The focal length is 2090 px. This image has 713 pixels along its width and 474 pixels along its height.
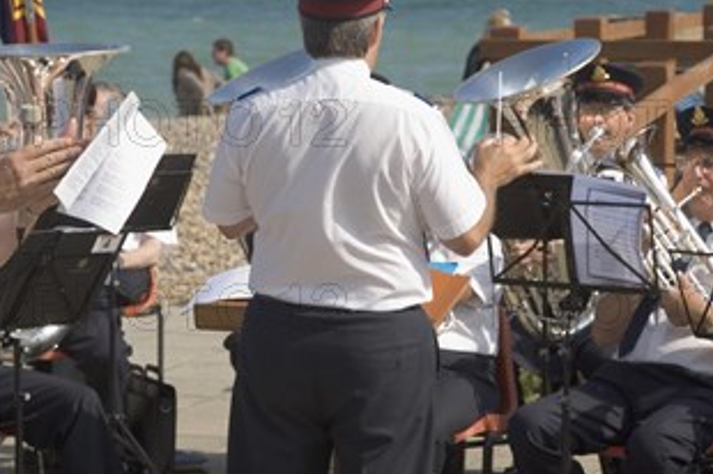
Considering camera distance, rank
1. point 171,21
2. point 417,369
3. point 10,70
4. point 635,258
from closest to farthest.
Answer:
point 10,70 < point 417,369 < point 635,258 < point 171,21

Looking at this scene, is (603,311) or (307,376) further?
(603,311)

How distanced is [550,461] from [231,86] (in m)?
2.02

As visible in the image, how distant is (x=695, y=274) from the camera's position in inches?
265

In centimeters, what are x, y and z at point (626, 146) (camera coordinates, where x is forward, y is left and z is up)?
(660, -85, 29)

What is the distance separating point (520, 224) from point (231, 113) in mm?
1420

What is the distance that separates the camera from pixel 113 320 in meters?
8.51

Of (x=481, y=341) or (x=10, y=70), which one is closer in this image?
(x=10, y=70)

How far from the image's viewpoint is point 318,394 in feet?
17.1

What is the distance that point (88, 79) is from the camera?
4.51 m

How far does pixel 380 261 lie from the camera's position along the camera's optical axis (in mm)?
5160

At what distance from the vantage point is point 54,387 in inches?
284

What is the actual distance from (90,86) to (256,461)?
1249 mm

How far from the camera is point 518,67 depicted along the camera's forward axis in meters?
6.16

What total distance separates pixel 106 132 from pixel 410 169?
1116 millimetres

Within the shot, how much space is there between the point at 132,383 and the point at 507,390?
179 centimetres

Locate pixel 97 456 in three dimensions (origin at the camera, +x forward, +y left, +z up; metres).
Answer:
(7.20, 0.89, -0.76)

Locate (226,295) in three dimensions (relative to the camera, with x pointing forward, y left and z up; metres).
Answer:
(6.59, 0.41, -0.19)

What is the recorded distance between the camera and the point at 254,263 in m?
5.34

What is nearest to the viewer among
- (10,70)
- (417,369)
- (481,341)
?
(10,70)

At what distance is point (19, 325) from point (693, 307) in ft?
6.98

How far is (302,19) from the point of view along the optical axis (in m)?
5.26

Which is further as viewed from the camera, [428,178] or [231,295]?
[231,295]
